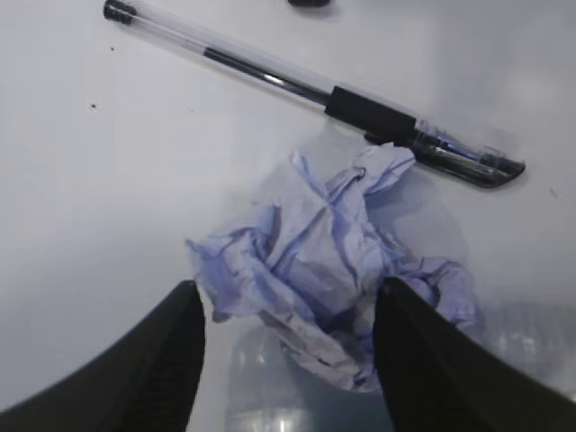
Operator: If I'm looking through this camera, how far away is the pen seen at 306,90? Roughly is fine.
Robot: 16 centimetres from the camera.
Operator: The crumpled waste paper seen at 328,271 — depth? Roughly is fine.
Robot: Looks like 12 centimetres.
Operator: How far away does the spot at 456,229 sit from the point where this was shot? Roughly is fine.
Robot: About 16 centimetres.
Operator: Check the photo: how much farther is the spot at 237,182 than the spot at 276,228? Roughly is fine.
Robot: My estimate is 4 centimetres.
